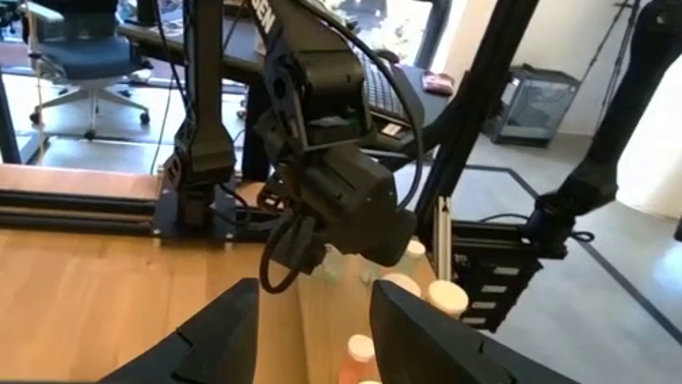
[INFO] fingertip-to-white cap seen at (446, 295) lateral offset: right: 17.9 centimetres
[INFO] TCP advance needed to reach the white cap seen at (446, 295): 34.0 centimetres
